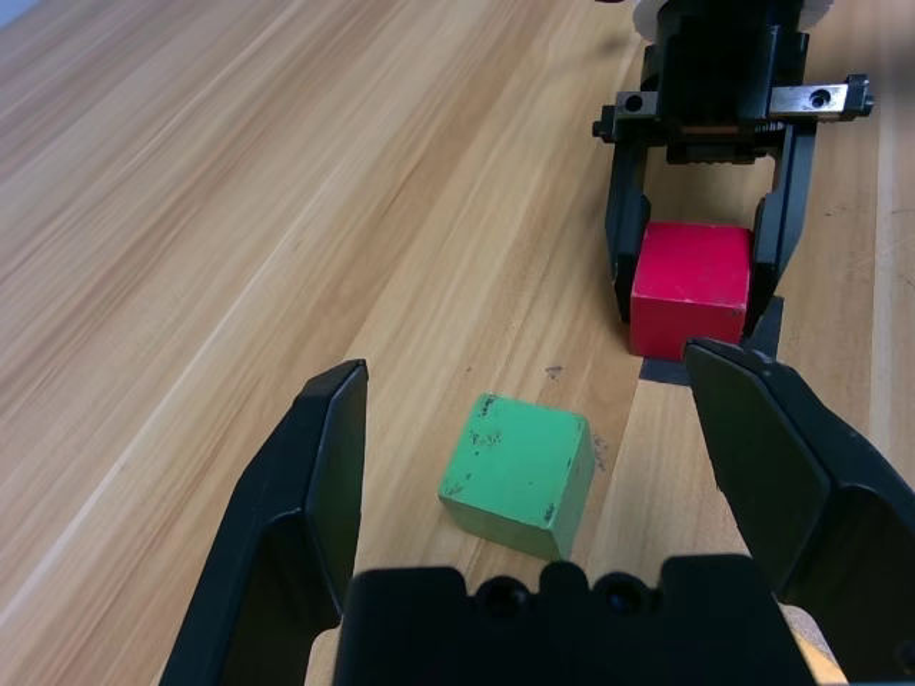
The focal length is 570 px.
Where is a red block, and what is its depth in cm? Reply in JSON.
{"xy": [691, 289], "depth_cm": 21.1}
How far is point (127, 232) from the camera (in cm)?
39.3
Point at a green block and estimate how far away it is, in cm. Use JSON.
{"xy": [516, 482], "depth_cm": 18.3}
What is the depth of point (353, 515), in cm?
10.2
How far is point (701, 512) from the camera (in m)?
0.203
